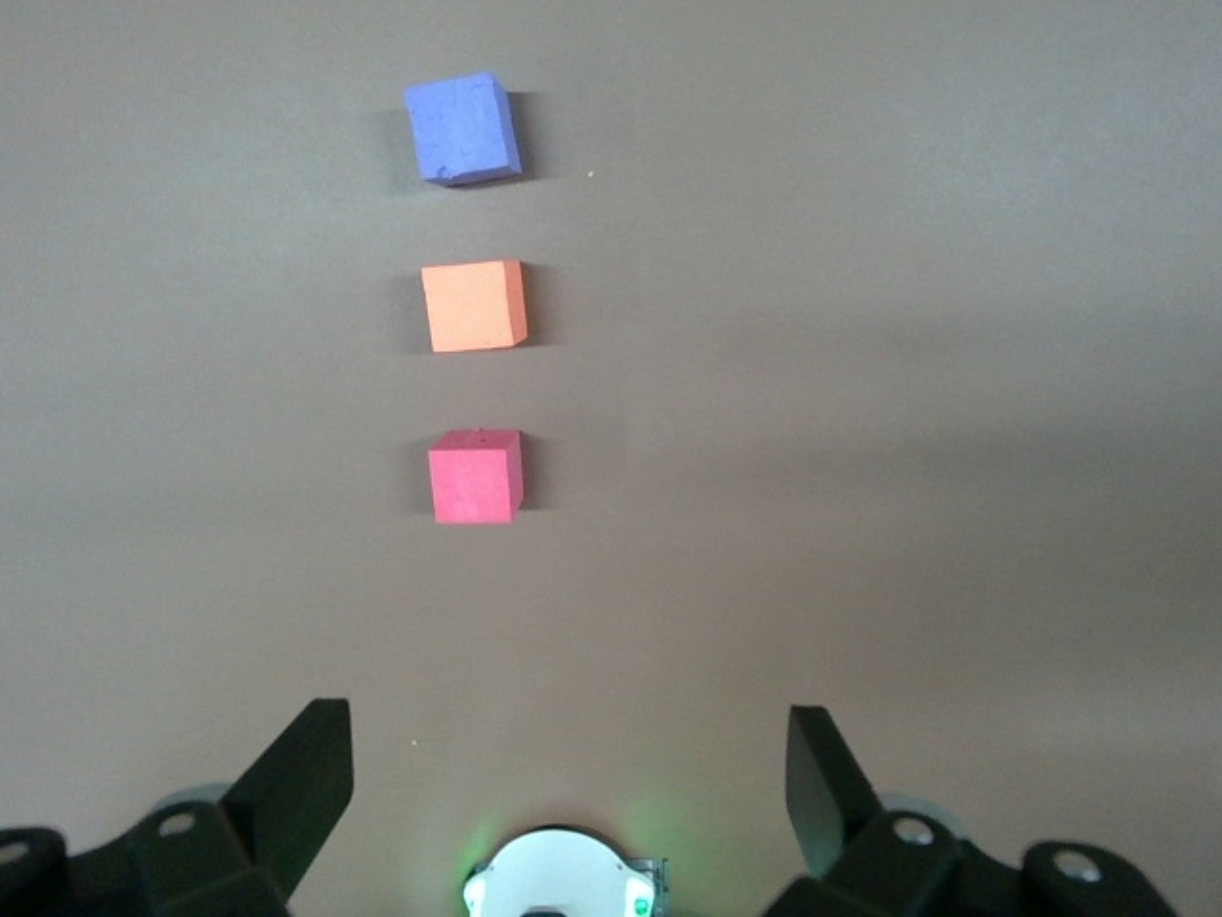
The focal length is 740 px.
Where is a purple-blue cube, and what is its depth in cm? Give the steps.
Location: (463, 130)
Edge pixels: (414, 140), (513, 121)
Size in the image = √((513 − 414)² + (140 − 121)²) = 101 px
Real size ≈ 6.9 cm
Depth = focal length × real size ÷ size in the image = 740 × 6.9 ÷ 101 = 50.6 cm
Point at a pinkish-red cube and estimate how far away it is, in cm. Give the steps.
Location: (474, 478)
Edge pixels: (430, 477), (526, 477)
Size in the image = 526 − 430 = 96 px
Real size ≈ 7.6 cm
Depth = focal length × real size ÷ size in the image = 740 × 7.6 ÷ 96 = 58.6 cm
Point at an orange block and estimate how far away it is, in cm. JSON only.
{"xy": [474, 306], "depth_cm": 51.9}
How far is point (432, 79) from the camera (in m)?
0.54
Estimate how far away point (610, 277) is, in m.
0.57
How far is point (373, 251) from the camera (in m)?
0.57
